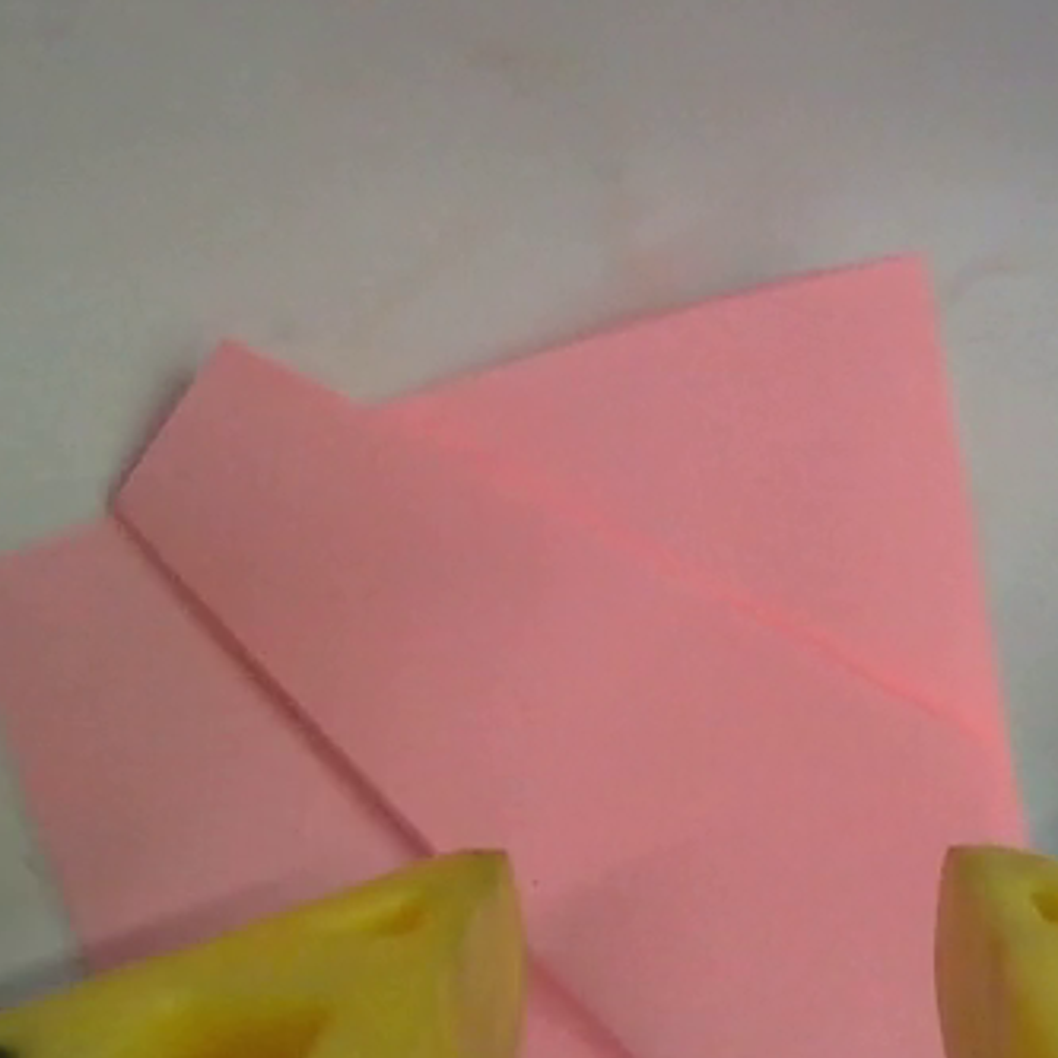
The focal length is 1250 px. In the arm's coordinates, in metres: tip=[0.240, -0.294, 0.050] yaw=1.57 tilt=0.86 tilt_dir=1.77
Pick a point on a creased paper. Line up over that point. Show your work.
Creased paper: pixel (643, 640)
Going straight down, the gripper lands at: (420, 739)
Gap right in the image ~ 0.028 m
Gap up in the image ~ 0.000 m
Image right, in the arm's axes = (cos(yaw), sin(yaw)) = (cos(1.57), sin(1.57)) = (0.001, 1.000)
Image up, in the arm's axes = (-sin(yaw), cos(yaw)) = (-1.000, 0.001)
Move = gap right * image right + gap up * image up = 0.028 * (0.001, 1.000) + 0.000 * (-1.000, 0.001) = (0.000, 0.028) m
New position = tip + move = (0.240, -0.294) + (0.000, 0.028) = (0.240, -0.266) m
Length of the move = sqrt(0.000**2 + 0.028**2) = 0.028 m
Lined up before the move (within 0.02 m)? 0.028 >= 0.02, so no
